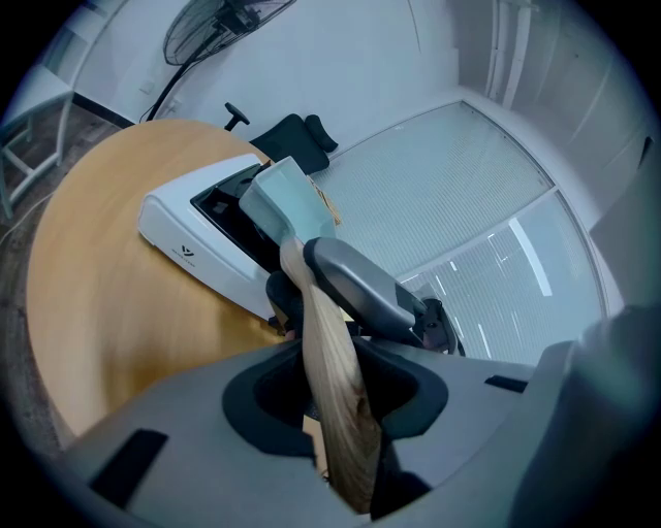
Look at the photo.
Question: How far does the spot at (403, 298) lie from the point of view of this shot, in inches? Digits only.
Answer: 3.5

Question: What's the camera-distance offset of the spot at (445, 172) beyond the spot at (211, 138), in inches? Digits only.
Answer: 19.6

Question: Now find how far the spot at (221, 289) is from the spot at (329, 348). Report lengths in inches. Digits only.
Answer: 6.0

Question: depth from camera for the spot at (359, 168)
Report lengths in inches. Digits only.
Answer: 39.2

